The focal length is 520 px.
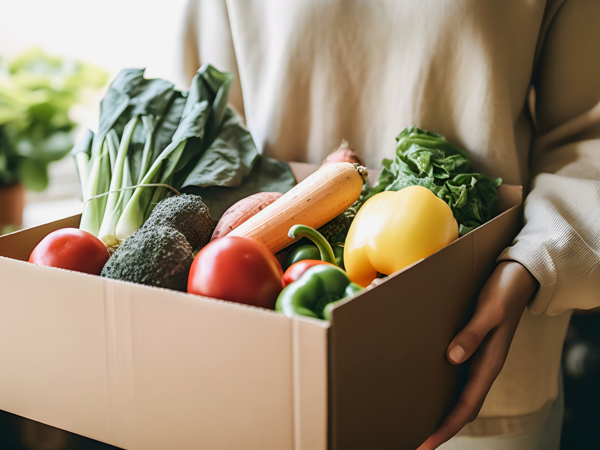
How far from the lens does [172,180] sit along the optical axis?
3.04 ft

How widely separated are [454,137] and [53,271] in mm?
704

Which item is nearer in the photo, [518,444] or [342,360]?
[342,360]

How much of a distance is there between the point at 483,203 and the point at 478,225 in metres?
0.04

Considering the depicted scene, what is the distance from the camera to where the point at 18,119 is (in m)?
1.36

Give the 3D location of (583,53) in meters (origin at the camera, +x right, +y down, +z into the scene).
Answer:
(0.46, -0.28, 0.89)

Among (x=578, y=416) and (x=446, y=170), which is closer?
(x=446, y=170)

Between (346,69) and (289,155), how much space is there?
21cm

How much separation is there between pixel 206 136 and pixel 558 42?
2.07 feet

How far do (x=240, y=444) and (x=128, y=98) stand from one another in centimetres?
72

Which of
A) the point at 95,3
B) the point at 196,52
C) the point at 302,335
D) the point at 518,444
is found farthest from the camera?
the point at 95,3

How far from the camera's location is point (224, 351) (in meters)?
0.48

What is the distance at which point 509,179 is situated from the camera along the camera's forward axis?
90 centimetres

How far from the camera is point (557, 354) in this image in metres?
0.96

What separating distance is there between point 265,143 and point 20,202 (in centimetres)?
83

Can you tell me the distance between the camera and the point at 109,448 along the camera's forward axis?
163 cm

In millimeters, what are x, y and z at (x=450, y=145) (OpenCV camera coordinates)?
(252, -134, 893)

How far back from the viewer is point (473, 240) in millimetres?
665

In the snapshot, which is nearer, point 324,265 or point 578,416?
point 324,265

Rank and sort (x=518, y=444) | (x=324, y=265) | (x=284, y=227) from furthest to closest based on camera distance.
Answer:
(x=518, y=444)
(x=284, y=227)
(x=324, y=265)

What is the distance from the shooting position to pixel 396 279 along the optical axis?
506mm

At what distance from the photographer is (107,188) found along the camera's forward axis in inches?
36.9

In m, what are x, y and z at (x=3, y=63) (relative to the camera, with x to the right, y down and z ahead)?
(-0.88, -0.48, 1.46)
